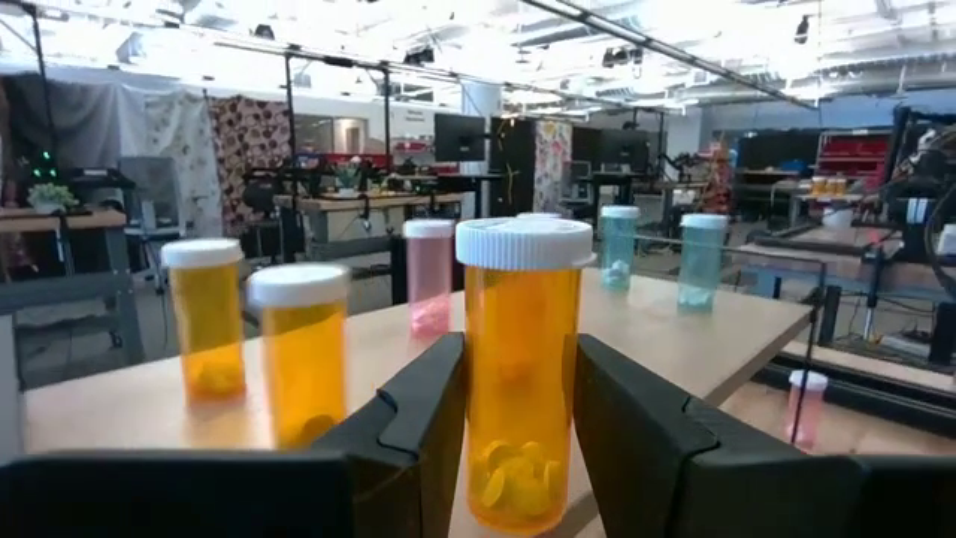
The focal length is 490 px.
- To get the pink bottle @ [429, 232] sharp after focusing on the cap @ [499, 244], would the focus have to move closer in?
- no
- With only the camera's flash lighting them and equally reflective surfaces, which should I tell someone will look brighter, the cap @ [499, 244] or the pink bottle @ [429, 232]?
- the cap
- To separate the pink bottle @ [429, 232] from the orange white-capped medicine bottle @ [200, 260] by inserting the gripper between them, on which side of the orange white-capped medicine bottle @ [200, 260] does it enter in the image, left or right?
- right
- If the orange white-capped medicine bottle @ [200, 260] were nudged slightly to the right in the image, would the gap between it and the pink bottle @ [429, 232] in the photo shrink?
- yes
